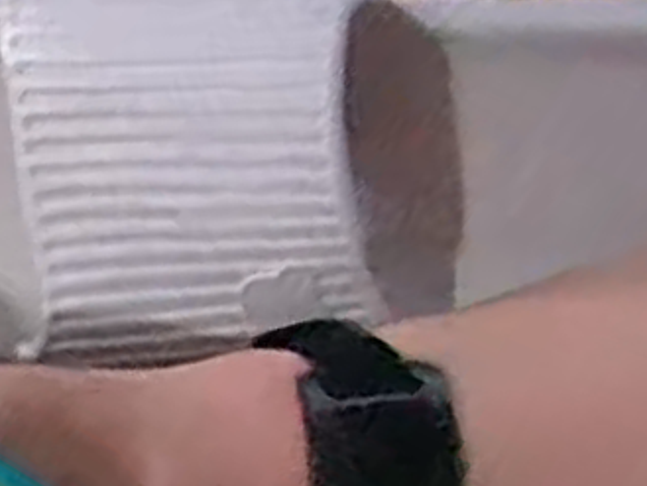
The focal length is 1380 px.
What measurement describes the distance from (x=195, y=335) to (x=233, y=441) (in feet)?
0.20

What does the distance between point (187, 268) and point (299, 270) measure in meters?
0.03

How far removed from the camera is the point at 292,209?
1.105 ft

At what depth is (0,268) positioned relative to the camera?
38.6 cm

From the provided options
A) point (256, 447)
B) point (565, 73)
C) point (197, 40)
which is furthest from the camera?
point (565, 73)

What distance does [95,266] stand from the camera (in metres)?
0.36

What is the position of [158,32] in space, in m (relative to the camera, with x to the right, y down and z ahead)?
(-0.042, -0.054, 0.351)

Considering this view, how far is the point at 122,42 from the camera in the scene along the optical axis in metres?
0.35

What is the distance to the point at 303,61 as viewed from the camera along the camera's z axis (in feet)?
1.07

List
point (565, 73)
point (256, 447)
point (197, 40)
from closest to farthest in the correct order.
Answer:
point (256, 447) < point (197, 40) < point (565, 73)

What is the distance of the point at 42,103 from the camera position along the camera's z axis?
0.35m

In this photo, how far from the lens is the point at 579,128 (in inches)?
15.93

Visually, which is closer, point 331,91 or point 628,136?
point 331,91

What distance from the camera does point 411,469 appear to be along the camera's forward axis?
32.5 cm

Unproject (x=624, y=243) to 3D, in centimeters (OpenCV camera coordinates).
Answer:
(9.1, 0.0, 43.0)

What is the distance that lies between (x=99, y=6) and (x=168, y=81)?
3.6cm

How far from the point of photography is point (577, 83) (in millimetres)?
394

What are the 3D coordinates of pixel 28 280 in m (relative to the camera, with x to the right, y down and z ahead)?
(-0.083, 0.011, 0.385)

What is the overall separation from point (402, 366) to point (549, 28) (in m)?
0.11

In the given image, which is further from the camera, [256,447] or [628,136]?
[628,136]

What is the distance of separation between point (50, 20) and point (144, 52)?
0.03 meters

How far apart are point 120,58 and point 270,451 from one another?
0.349 feet

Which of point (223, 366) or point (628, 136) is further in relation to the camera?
point (628, 136)
